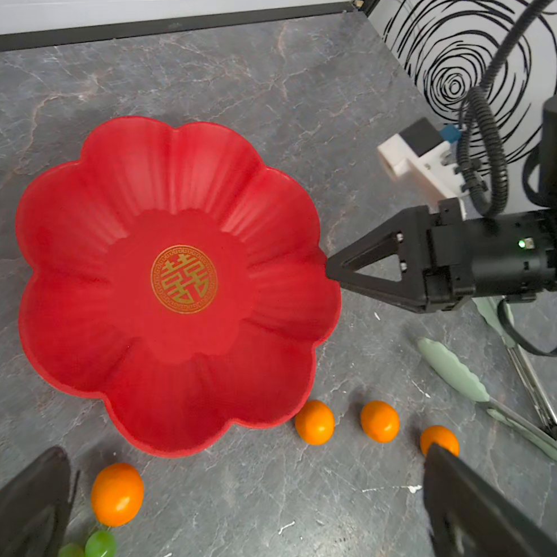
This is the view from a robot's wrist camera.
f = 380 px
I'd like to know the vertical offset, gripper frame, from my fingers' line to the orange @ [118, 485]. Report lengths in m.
down 0.145 metres
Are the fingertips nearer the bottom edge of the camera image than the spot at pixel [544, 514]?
no
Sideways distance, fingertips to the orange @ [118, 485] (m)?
left 0.080 metres
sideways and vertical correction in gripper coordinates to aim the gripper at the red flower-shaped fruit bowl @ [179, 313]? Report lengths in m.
left 0.056 metres, then down 0.104 metres
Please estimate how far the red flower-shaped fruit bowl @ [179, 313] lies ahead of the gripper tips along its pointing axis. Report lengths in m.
0.203 metres
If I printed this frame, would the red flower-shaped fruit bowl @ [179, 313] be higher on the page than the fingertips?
yes
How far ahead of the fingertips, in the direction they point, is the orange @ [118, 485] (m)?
0.090 metres
